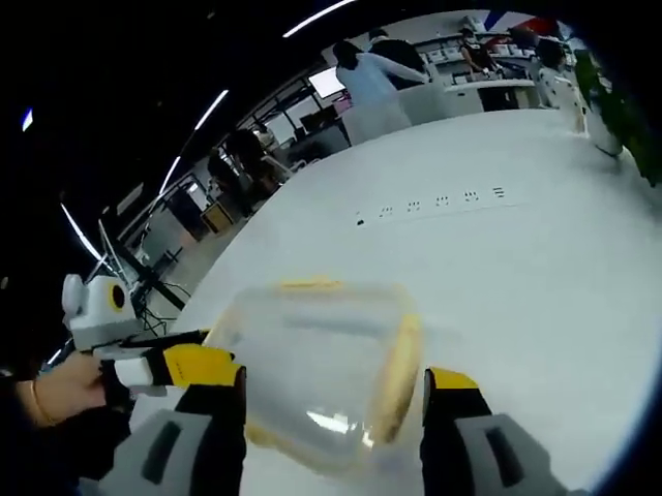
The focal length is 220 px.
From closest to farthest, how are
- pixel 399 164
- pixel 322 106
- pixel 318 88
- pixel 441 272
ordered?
1. pixel 441 272
2. pixel 399 164
3. pixel 318 88
4. pixel 322 106

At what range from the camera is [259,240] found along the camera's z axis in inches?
20.34

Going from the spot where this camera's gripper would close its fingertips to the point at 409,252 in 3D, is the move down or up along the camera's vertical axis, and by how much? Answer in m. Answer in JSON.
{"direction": "up", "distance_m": 0.069}

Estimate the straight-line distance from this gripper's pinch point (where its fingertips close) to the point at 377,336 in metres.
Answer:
0.060

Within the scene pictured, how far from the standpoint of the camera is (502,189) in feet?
0.713

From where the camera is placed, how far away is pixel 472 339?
0.132 metres

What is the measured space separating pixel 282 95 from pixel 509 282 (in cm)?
558.2

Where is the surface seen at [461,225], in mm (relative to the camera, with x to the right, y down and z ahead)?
(148, -45, 216)

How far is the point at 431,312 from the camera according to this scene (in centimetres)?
16.8

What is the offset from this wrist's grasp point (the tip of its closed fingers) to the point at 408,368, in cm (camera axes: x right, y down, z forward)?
(4.5, 2.3, 1.7)

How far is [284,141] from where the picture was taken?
4.443 m

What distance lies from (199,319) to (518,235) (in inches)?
21.51

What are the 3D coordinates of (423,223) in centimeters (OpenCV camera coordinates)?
(11.3, -5.2, 25.3)

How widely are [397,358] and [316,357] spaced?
8.0 cm

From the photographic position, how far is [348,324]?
0.674 feet

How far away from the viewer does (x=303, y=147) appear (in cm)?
359.1

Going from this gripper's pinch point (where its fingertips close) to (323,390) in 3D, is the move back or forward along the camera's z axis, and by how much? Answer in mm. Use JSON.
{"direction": "forward", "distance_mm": 38}

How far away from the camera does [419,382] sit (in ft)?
0.433

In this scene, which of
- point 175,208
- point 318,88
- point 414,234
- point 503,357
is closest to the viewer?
point 503,357

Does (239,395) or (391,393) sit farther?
(391,393)

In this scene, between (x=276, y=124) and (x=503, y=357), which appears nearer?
(x=503, y=357)

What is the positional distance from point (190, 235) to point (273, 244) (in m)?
5.681

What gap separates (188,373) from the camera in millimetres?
112

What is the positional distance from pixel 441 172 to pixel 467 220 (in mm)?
158

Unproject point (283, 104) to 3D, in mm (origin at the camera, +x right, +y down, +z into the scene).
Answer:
(-1154, -3758, 3999)

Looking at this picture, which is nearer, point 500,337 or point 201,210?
point 500,337

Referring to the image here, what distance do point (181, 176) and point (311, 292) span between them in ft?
19.443
